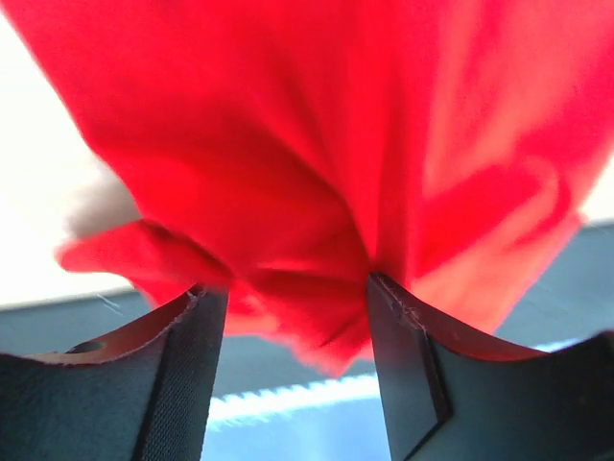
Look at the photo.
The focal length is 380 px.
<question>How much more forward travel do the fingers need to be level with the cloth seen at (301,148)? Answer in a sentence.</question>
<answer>The remaining forward travel before the fingers are even with the cloth seen at (301,148) is 21 millimeters.</answer>
